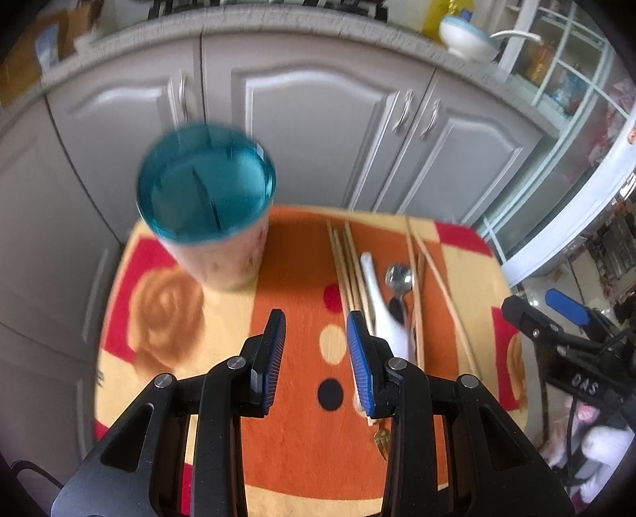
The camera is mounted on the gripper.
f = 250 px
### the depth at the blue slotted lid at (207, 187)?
0.224 meters

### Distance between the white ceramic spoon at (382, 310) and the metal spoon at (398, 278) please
0.047 meters

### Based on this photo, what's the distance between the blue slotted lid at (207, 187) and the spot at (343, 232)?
0.182 meters

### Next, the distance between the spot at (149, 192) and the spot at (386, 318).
0.271 meters

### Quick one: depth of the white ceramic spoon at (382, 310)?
0.270 meters

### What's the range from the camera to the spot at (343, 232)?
0.325 meters

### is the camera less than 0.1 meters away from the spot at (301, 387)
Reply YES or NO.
NO

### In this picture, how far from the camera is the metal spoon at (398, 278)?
0.289 meters

